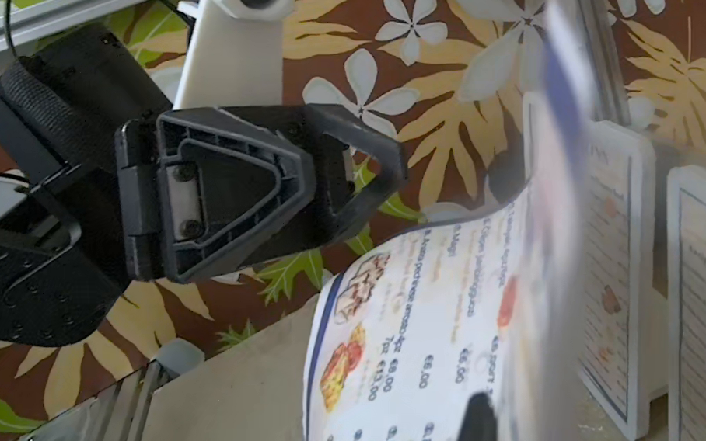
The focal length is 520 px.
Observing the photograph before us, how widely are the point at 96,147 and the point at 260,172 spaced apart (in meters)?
0.111

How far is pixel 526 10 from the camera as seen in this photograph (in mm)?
702

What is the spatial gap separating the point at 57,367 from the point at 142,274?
598 mm

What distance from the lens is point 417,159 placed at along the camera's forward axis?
2.506 ft

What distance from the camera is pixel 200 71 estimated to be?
26.3cm

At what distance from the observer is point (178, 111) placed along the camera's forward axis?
0.235 meters

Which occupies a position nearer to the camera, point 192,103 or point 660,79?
point 192,103

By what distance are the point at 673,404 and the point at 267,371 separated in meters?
0.461

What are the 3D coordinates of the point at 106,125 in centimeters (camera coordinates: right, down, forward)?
(-12.1, -4.9, 30.7)

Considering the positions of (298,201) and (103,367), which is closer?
(298,201)

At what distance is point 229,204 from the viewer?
9.54 inches

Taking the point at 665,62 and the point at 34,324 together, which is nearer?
the point at 34,324

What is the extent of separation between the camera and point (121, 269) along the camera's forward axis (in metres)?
0.341

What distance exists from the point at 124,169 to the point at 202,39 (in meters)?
0.062

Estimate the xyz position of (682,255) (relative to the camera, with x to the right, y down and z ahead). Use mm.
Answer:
(181, 21, 263)

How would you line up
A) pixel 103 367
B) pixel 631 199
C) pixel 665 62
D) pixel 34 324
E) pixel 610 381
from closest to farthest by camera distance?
pixel 631 199 < pixel 34 324 < pixel 610 381 < pixel 665 62 < pixel 103 367

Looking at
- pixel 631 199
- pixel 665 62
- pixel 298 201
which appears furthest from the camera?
pixel 665 62

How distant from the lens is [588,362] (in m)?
0.418

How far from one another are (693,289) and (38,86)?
1.152 feet

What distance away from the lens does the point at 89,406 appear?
792mm

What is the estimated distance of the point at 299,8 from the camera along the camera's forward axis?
2.164ft

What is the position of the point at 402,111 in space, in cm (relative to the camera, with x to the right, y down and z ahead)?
(7.0, -14.3, 73.2)

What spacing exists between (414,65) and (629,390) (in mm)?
482
